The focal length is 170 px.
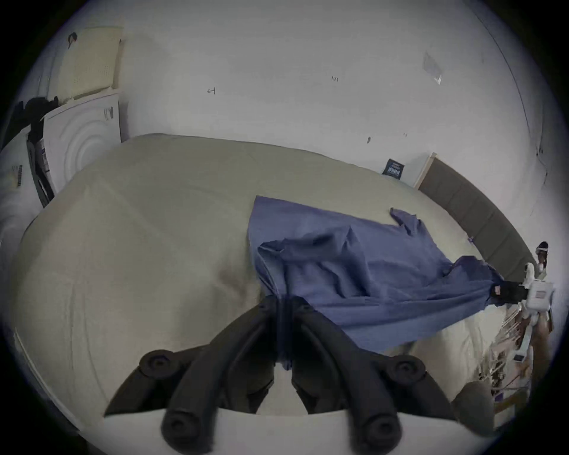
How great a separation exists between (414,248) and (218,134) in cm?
106.2

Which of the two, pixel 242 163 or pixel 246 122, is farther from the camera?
pixel 246 122

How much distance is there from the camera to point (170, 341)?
14.1 centimetres

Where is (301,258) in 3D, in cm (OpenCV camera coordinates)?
(2.6, 4.9, 26.4)

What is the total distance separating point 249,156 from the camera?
626mm

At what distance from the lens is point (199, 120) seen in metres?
0.762

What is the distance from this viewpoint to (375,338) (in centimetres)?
18.8

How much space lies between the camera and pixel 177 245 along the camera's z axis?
9.50 inches

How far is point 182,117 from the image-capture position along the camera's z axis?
2.380 feet

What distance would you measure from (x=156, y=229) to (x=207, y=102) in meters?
0.856

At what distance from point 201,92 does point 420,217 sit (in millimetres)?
1276

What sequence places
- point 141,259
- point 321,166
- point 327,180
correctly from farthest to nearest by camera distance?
point 321,166, point 327,180, point 141,259

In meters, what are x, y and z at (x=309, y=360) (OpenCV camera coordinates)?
(0.012, 0.064, 0.064)

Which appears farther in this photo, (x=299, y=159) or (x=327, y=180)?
(x=299, y=159)

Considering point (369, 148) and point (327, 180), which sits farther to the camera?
point (369, 148)

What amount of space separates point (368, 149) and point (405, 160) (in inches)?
14.37

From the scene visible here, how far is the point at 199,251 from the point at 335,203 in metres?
0.375

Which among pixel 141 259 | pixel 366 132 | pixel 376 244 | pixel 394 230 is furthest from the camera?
pixel 366 132

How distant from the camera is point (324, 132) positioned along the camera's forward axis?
88.2 centimetres

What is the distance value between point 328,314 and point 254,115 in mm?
972

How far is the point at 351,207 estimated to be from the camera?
1.565 ft

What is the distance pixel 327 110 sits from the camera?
791 millimetres

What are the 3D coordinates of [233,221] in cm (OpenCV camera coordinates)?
(-10.0, -1.4, 31.5)
